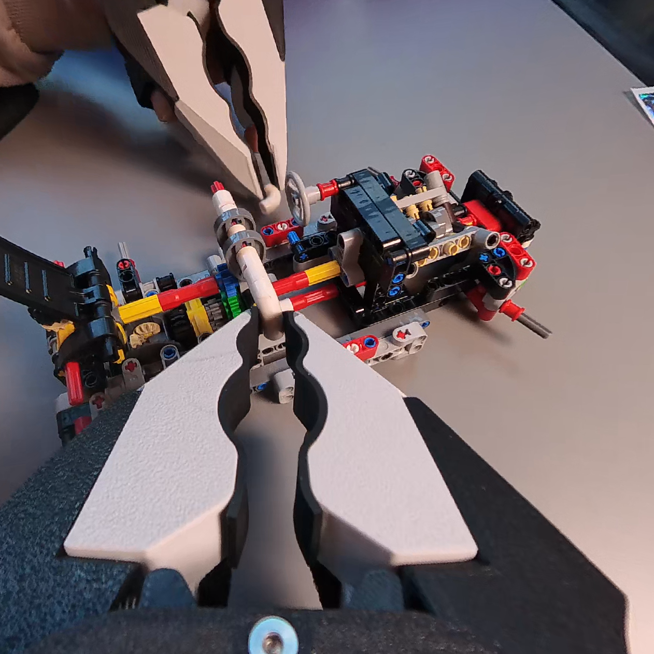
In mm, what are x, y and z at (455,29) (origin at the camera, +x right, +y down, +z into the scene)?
(102, -245, 381)

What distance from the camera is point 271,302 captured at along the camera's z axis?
140mm

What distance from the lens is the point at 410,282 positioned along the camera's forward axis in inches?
7.63

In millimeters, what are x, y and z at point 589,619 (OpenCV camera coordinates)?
(34, 39, 58)

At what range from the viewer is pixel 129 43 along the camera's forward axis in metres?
0.200

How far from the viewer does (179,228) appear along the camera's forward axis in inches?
9.53

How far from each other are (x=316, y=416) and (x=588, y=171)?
26.6 cm

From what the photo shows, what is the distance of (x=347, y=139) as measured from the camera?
29.4cm

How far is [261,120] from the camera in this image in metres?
0.232

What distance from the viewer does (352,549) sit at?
6.7 centimetres

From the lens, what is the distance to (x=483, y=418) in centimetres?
18.6

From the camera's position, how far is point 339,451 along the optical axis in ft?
0.264

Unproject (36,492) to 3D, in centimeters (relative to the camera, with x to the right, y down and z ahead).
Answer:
(-5.0, 2.9, 6.4)

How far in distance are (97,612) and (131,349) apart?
0.124 meters
